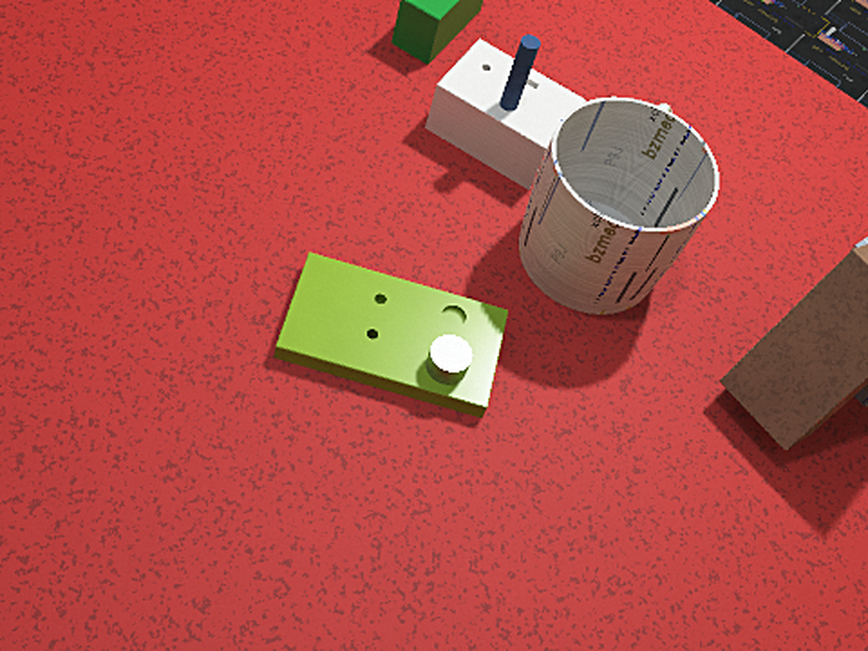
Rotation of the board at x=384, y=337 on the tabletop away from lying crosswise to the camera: 12°
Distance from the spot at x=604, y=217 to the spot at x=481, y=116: 14 centimetres
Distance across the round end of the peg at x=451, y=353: 2 centimetres
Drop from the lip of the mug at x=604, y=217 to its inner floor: 9 centimetres
